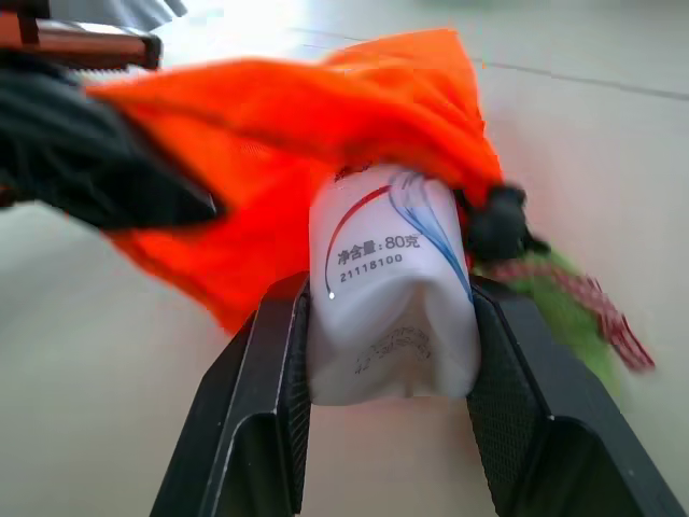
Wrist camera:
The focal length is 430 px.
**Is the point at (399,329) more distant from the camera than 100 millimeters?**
No.

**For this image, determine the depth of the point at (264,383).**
Approx. 61 millimeters.

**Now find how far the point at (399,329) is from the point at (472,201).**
Approx. 44 millimeters.

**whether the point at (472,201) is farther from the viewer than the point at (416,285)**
Yes.

